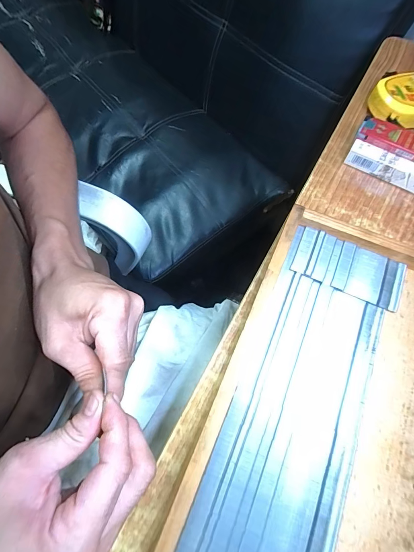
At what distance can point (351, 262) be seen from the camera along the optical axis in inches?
11.57

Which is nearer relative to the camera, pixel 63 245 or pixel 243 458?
pixel 243 458

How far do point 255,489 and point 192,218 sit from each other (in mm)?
594

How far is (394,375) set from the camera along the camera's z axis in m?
0.260

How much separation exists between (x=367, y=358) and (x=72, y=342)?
0.250m

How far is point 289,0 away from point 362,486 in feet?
2.546

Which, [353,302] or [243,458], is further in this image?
[353,302]

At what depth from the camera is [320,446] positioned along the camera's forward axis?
242 mm

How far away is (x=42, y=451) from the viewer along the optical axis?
194 millimetres

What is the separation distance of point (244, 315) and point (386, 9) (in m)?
0.598

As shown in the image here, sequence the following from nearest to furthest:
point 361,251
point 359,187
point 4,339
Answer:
point 4,339, point 361,251, point 359,187

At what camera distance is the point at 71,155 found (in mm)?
353

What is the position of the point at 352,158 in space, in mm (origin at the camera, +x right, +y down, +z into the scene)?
(167, -135, 336)

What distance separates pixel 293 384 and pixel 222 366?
62 mm

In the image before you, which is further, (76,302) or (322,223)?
(322,223)

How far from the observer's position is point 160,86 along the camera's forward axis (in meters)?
0.893

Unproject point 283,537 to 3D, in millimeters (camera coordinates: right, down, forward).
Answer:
(55, 186, 222)

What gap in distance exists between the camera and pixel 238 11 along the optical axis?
2.088 ft

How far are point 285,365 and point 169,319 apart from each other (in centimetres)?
20.9

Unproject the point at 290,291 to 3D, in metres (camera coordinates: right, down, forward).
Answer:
(0.079, 0.014, 0.286)

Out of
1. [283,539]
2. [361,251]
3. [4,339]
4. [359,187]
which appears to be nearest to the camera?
[283,539]

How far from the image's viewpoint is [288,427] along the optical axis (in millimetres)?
246

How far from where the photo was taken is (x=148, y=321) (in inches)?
17.26
